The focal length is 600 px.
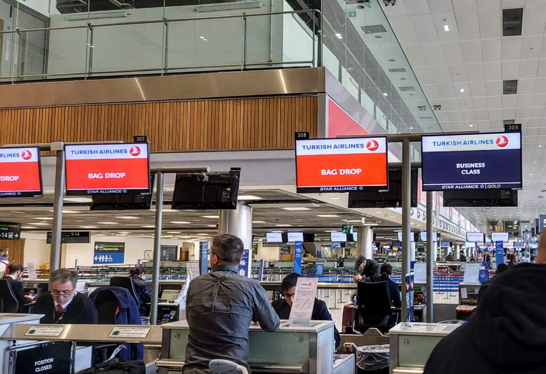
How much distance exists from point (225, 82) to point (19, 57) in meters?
3.86

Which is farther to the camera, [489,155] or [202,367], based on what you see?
[489,155]

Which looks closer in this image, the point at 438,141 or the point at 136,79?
the point at 438,141

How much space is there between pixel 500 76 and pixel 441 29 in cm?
321

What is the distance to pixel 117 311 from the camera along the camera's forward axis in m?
5.75

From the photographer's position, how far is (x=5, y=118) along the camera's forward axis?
1040 cm

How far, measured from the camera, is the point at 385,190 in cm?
548

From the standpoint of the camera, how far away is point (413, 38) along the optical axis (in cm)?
1242

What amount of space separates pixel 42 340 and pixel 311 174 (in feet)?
9.12

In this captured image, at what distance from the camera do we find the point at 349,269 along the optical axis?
1752cm

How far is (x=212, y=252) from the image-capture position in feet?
11.2

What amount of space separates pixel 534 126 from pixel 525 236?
21.9 meters

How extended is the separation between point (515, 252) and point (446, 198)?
37.1 m

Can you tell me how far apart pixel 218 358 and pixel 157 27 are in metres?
7.84

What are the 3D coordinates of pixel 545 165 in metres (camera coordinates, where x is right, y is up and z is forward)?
(11.22, 0.90, 24.78)

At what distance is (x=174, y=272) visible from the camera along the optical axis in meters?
16.5

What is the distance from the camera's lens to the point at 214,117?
950 cm

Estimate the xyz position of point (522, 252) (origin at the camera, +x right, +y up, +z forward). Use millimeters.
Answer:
(18032, -4706, 43500)

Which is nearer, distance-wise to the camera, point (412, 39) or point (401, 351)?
point (401, 351)

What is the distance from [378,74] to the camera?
11539 mm

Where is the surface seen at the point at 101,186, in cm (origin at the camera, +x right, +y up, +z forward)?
(-172, 1, 602)

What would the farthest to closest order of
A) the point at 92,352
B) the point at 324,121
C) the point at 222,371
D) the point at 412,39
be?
the point at 412,39, the point at 324,121, the point at 92,352, the point at 222,371

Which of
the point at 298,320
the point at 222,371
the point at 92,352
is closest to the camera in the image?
the point at 222,371
